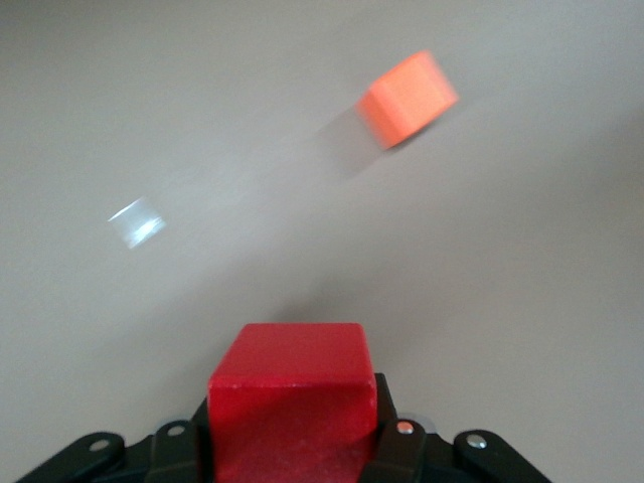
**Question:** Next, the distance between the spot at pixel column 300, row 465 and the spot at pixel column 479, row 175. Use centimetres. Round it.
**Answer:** 33 centimeters

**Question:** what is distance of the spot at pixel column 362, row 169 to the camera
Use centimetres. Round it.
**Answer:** 35 centimeters

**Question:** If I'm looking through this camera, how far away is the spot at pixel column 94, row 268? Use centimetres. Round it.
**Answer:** 31 centimeters

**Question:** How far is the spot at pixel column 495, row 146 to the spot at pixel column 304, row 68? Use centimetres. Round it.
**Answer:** 20 centimeters

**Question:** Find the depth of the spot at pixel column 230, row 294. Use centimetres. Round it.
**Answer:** 33 centimeters

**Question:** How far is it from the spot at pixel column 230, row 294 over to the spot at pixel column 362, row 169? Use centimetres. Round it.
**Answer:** 16 centimeters

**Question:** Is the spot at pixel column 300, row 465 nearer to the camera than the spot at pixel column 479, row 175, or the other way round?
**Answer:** the spot at pixel column 300, row 465

